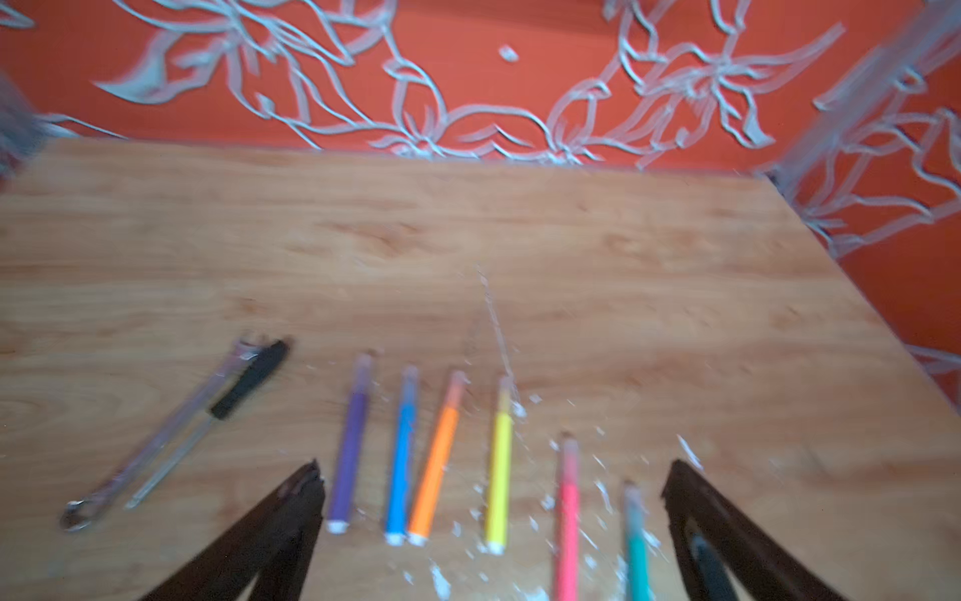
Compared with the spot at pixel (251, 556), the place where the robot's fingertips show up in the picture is higher.
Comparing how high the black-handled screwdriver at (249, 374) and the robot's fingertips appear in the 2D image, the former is higher.
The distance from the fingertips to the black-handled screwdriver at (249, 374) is 11.6 inches.
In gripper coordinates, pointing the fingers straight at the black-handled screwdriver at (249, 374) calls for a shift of 8.3 inches to the left and 4.3 inches down.
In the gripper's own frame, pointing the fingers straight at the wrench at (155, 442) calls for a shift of 10.5 inches to the left and 5.4 inches down.
